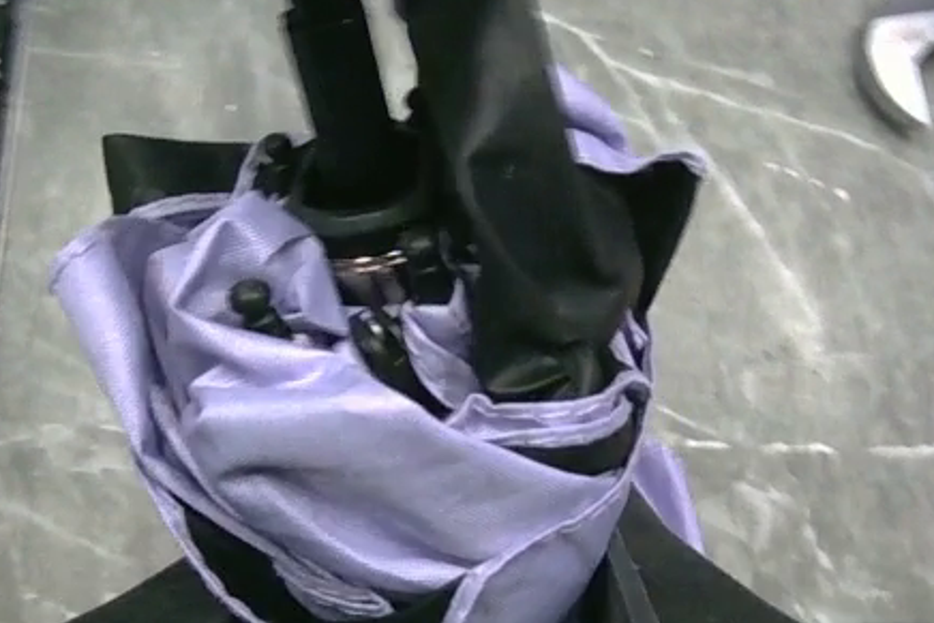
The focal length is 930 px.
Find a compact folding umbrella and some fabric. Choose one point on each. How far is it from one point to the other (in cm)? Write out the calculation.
Compact folding umbrella: pixel (360, 324), depth ≈ 8.6 cm
Fabric: pixel (386, 499), depth ≈ 8.0 cm
Offset in the image plane ≈ 1.6 cm
Depth offset = 8.6 − 8.0 = 0.6 cm
Total distance = √(offset in the image plane² + depth offset²) = √(1.6² + 0.6²) = 1.7 cm
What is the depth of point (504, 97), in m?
0.080
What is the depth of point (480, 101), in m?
0.080
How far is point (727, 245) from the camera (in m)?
0.362
